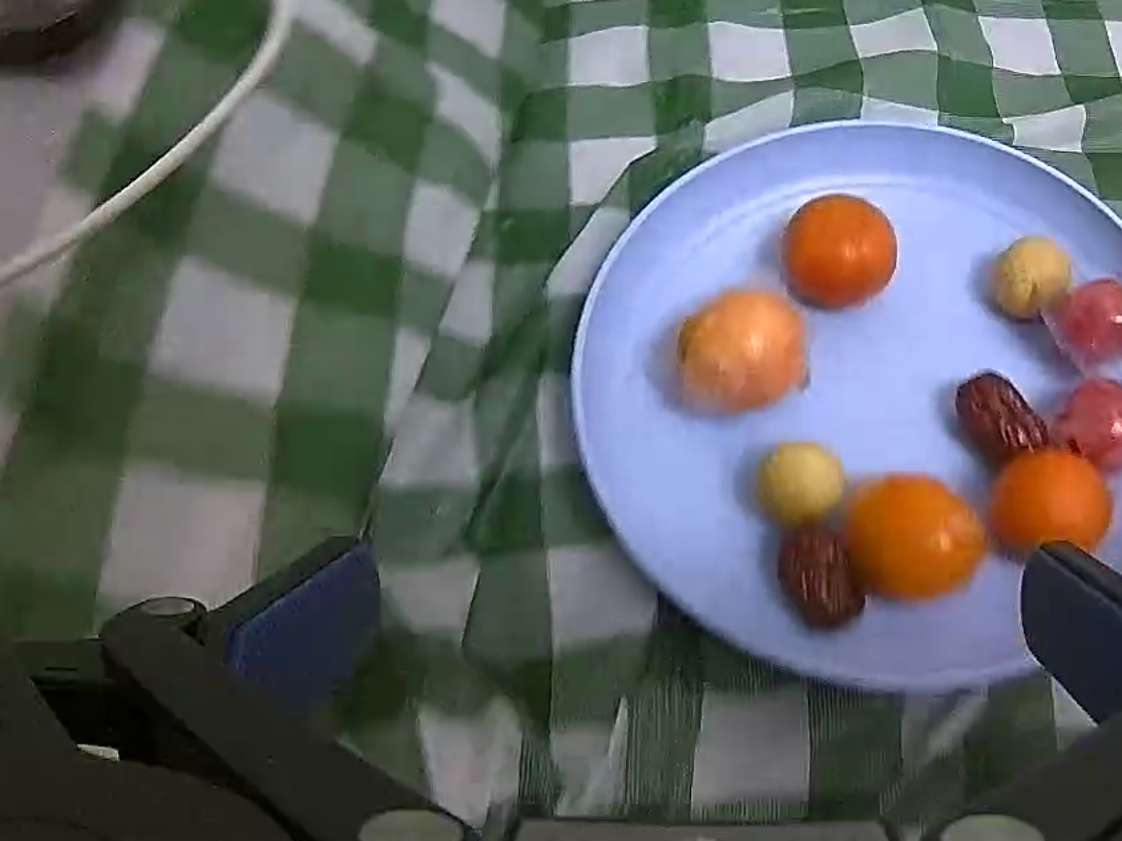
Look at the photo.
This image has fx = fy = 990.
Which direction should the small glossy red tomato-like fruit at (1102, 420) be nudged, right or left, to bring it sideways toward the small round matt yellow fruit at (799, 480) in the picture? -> Left
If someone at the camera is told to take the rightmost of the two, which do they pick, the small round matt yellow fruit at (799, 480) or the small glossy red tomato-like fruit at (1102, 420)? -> The small glossy red tomato-like fruit
